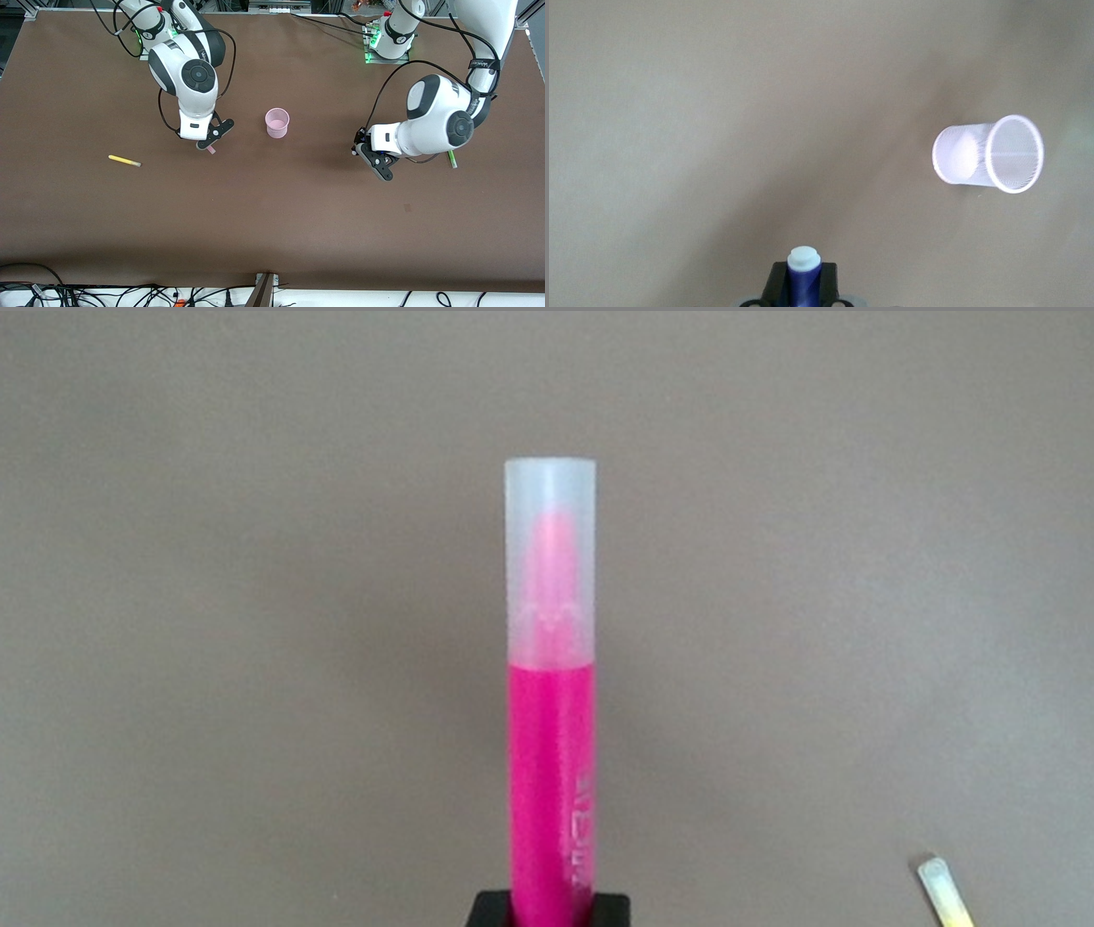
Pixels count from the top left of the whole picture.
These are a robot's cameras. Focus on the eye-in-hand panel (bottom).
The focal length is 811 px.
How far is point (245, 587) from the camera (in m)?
0.328
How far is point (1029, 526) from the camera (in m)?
0.382
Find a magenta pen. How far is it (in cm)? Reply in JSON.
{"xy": [551, 776], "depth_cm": 14.4}
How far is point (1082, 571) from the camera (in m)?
0.396
